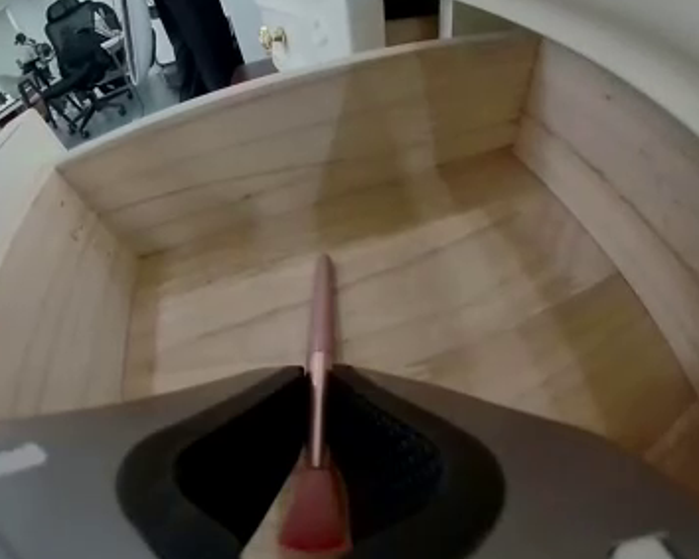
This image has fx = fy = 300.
Query: Give me the depth of the slim pink makeup brush at (318, 324). (in cm)
Result: 13.2
Query: Checking: how far is the surface at (338, 277) from the bare drawer floor at (480, 285) in cm?
Result: 6.8
Query: Which has the lower depth value, the surface at (235, 226) or the surface at (261, 97)?
Result: surface at (261, 97)
Query: What's the distance to the bare drawer floor at (480, 285) from the camera position in cm?
Result: 13.8
Query: How far away from the viewer does the surface at (224, 236) sit in cm?
Result: 15.9
